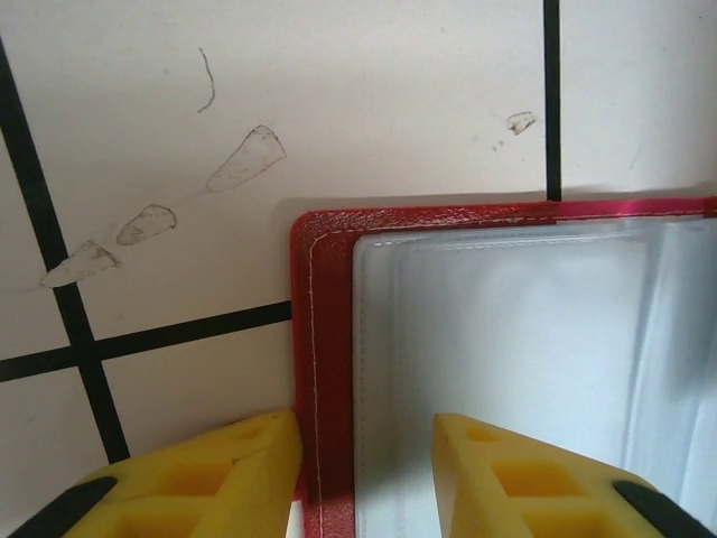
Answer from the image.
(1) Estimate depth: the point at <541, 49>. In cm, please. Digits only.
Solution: 9.1
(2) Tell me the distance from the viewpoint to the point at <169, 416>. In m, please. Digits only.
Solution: 0.086
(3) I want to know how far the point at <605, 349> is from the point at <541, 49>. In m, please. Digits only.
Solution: 0.071
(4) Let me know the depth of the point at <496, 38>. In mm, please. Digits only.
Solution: 88
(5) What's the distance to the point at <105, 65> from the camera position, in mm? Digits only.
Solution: 71
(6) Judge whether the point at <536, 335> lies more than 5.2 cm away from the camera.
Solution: Yes
